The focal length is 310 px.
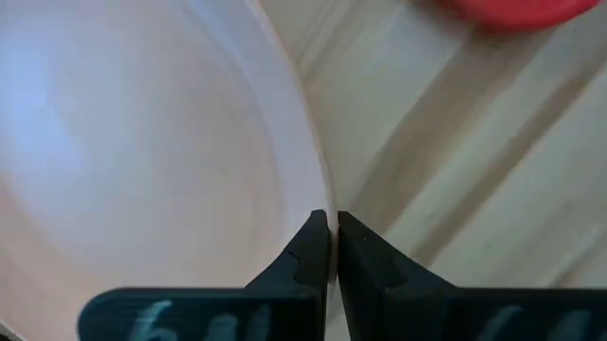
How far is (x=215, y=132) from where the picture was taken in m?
0.127

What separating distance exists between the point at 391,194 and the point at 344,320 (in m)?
0.104

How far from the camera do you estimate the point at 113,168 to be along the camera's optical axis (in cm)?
14.8

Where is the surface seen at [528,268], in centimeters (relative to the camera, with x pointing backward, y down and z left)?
(-23.3, 7.3, -17.1)

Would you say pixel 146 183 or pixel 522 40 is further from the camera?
pixel 522 40

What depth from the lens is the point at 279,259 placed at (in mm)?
70

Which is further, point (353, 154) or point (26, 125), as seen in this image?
point (353, 154)

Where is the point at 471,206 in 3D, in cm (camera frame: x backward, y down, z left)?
(-22.1, 2.4, -12.0)

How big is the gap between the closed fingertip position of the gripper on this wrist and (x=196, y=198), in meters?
0.067

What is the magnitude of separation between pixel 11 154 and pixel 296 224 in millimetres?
153

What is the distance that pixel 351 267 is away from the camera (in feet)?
0.259

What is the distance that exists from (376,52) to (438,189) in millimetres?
104

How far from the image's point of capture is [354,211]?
0.217 m

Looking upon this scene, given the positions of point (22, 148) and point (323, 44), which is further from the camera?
point (323, 44)

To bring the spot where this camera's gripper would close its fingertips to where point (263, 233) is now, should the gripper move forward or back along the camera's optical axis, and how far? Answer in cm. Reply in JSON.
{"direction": "forward", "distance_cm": 2.3}

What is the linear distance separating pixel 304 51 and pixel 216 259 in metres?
0.135

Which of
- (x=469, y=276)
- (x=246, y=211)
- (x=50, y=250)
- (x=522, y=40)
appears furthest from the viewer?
(x=469, y=276)

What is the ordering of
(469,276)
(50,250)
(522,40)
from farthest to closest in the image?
(469,276) > (522,40) > (50,250)

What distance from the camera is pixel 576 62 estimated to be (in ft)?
0.669

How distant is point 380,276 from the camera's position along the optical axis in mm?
63

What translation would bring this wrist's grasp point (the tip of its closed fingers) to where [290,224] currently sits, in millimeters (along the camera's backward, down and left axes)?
(-14, 1, 16)

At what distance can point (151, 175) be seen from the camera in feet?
0.471

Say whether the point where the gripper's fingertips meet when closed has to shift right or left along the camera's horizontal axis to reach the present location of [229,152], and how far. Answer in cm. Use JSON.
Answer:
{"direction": "left", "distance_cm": 4.2}

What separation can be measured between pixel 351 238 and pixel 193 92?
8.7 centimetres

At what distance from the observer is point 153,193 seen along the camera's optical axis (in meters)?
0.147

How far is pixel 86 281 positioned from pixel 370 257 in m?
0.173

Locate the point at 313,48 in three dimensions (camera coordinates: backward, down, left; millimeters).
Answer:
(-195, -79, -5)
